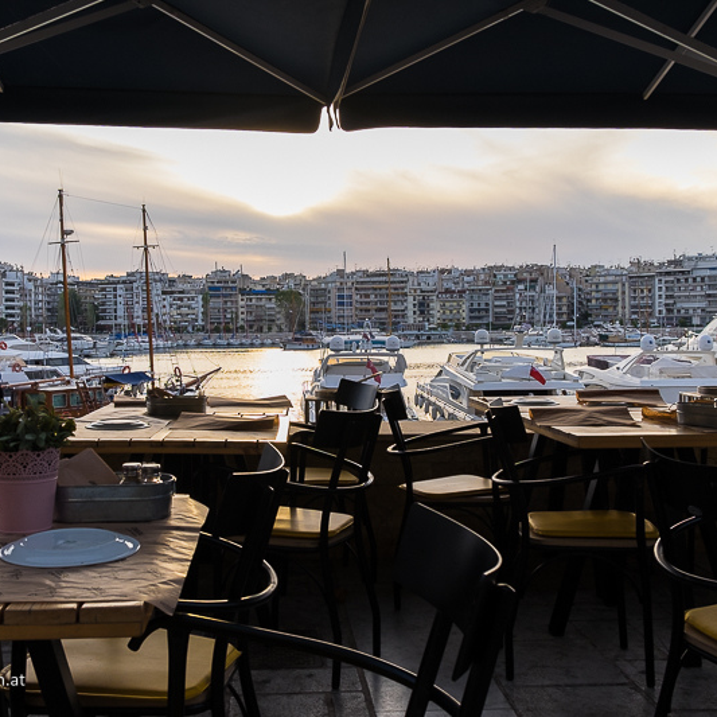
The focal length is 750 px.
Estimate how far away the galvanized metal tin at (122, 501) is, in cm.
140.2
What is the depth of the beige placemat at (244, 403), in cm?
345.6
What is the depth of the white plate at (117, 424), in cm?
279.5
